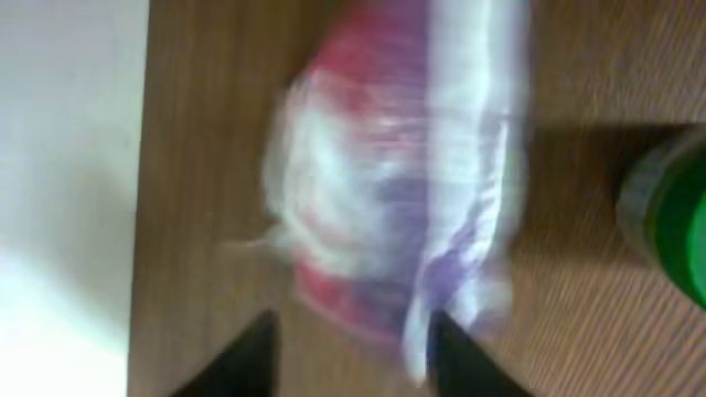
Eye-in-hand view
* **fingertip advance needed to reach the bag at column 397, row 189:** 13.1cm
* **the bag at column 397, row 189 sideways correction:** 2.9cm to the right
